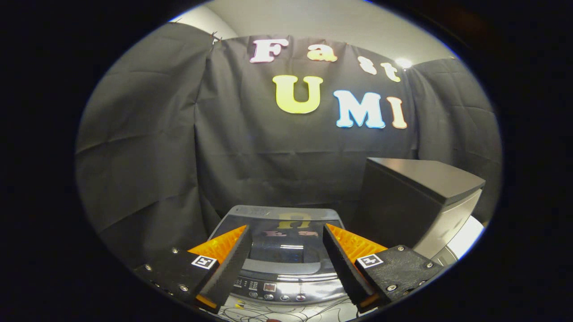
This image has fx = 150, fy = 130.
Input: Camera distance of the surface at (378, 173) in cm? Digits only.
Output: 34.1
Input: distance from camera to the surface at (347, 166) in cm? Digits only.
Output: 90.9
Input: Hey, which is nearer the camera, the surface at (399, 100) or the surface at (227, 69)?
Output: surface at (227, 69)
